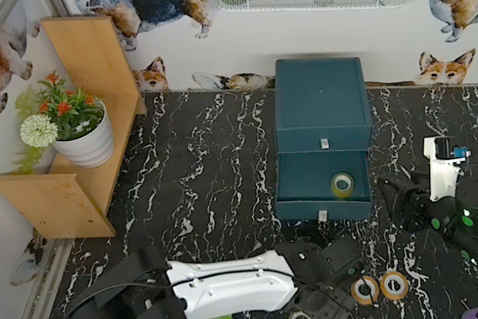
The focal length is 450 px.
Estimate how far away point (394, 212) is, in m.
0.672
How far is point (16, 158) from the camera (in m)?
0.878
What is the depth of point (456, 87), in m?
1.252
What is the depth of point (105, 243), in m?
0.957
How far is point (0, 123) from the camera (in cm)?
84.5
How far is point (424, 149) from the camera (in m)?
0.666
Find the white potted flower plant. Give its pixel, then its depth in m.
(53, 117), 0.889 m
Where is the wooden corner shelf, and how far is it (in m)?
(71, 200), 0.839 m
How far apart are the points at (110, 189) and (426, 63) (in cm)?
84.9
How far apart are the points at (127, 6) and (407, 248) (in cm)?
83.6
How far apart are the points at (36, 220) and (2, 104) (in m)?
0.238
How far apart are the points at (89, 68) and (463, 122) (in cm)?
93.5
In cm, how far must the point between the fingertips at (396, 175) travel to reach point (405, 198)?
9.6
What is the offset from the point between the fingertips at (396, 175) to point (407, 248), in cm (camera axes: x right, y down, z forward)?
6.5, 17.1, 19.8
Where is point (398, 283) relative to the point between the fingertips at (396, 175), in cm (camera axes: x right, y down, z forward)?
3.6, 22.8, 14.8
